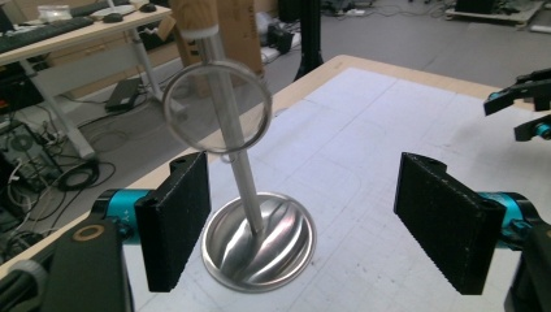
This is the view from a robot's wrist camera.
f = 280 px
Pixel 402,102 sits 58 cm from the camera.
The Euclidean distance from pixel 402,102 to pixel 108,126 measures 182 cm.
Pixel 38,77 sits 153 cm from the camera.
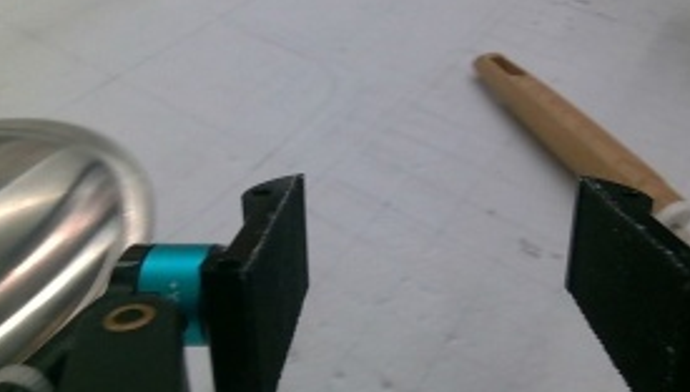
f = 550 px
Pixel 365,139 sits 24 cm from the camera.
The Euclidean distance from pixel 553,119 to pixel 365,139 measures 8 cm.
Pixel 548,129 sits 22 cm from the camera.
